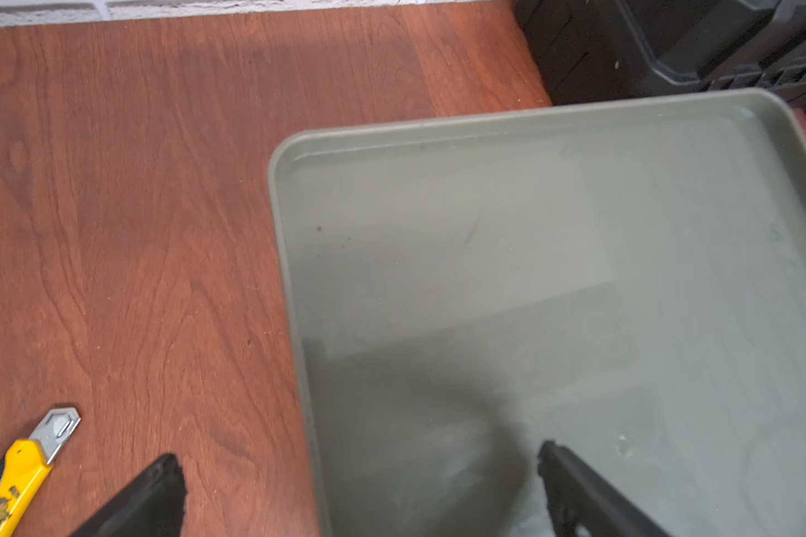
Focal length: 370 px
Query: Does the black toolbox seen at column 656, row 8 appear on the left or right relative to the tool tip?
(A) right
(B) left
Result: (A) right
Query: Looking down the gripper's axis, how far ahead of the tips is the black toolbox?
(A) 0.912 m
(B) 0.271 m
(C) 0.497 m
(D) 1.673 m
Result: (B) 0.271 m
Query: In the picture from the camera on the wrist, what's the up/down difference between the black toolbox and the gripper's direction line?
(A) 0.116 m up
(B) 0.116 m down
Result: (A) 0.116 m up
